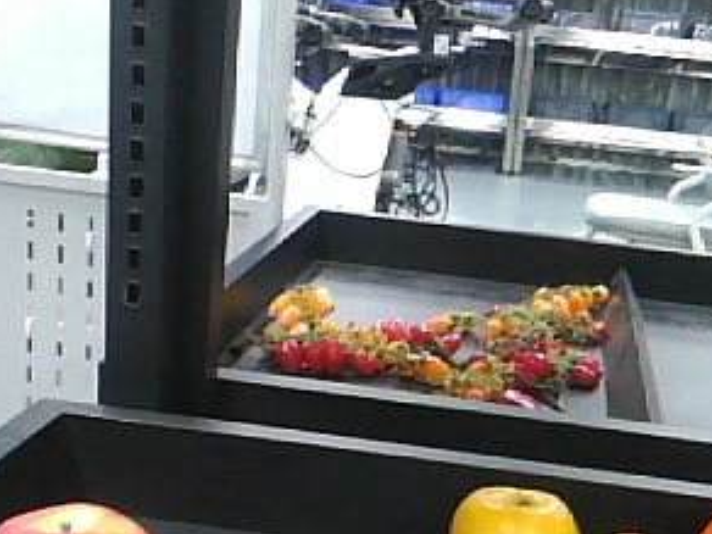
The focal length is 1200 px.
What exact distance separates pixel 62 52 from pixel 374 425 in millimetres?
849

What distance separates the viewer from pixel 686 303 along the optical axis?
156.0 cm

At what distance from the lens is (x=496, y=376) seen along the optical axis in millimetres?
1128

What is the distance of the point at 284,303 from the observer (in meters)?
1.296

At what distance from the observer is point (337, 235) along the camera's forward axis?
1629 millimetres

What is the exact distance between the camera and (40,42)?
158.0 cm

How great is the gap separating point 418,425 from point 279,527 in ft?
0.454

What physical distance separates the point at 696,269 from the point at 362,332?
0.555 m

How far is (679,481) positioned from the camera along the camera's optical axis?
31.17 inches

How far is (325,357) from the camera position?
1.167 m

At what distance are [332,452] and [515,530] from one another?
0.495 feet

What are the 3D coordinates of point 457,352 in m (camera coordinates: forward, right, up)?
(1.282, 0.108, -0.093)

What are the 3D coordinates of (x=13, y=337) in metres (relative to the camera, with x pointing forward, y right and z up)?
(1.992, -0.544, -0.116)

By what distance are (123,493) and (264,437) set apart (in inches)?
4.26

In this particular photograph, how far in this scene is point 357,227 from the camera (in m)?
1.625

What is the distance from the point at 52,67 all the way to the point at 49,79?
16 millimetres

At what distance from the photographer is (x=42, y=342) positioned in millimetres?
1957

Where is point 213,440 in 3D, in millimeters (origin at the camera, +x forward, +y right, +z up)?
(826, -96, -119)
